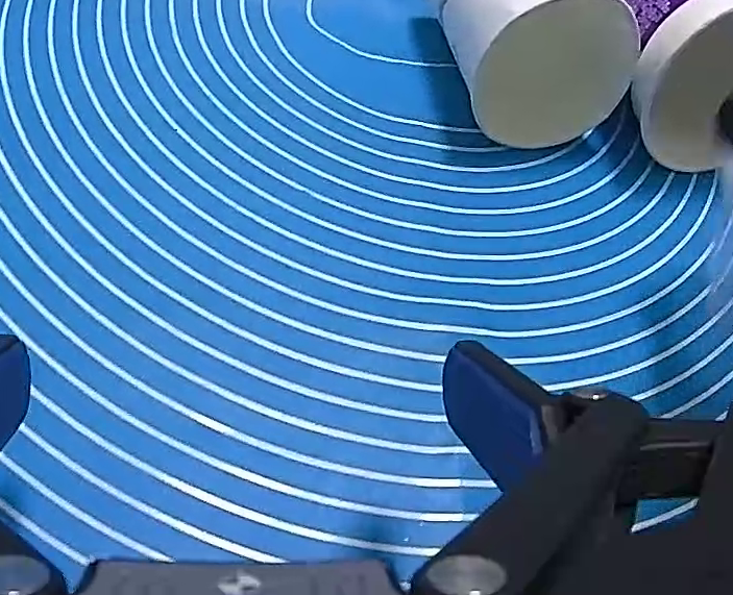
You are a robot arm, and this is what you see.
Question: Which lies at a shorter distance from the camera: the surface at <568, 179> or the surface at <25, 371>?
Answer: surface at <25, 371>

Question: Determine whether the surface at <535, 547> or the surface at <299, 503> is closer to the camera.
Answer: surface at <535, 547>

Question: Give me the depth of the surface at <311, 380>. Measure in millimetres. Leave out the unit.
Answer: 211

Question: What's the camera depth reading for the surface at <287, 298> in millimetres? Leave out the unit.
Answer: 225

